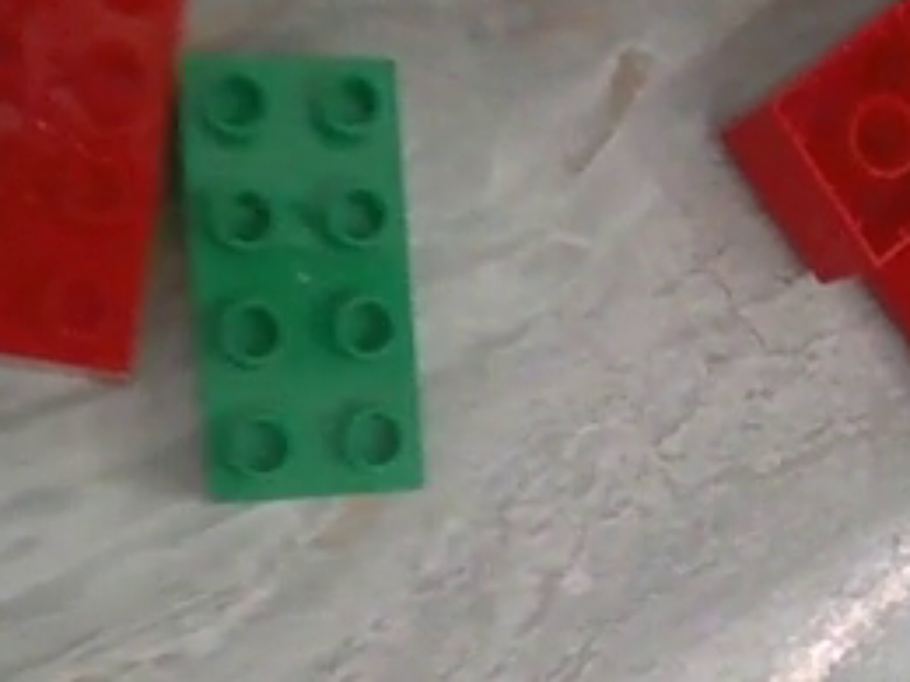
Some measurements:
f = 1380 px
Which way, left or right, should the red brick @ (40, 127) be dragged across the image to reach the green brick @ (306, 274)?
Right
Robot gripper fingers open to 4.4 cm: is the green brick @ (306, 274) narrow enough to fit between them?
Yep
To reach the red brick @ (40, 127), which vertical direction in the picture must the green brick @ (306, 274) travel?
Up
